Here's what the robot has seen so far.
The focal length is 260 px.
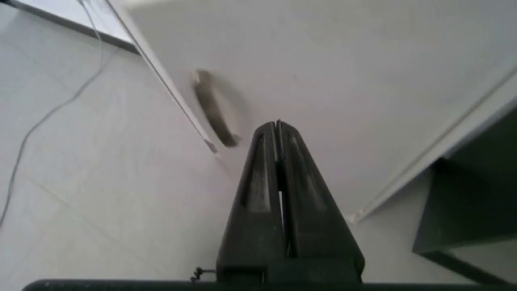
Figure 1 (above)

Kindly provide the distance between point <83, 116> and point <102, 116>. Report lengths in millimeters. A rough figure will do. Estimated: 98mm.
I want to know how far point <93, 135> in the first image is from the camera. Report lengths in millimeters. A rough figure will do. Estimated at 1068mm.
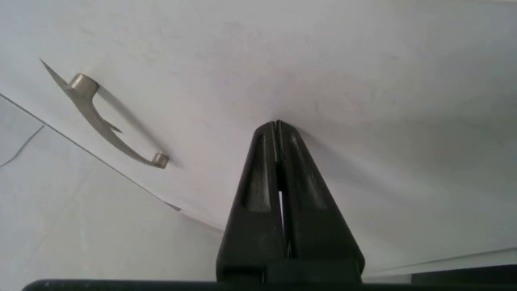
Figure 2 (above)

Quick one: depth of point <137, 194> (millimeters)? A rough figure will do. Approximately 879mm.
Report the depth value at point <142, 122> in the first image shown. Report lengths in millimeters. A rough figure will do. Looks like 1050mm.
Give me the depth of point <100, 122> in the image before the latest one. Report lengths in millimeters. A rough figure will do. Maybe 1091mm.
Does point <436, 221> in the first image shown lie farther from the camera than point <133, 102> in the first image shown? No.
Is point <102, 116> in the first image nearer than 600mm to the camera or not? No.
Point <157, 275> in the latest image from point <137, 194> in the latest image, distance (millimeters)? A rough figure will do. About 269mm apart.
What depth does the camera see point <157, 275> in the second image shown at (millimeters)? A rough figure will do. Its depth is about 756mm.
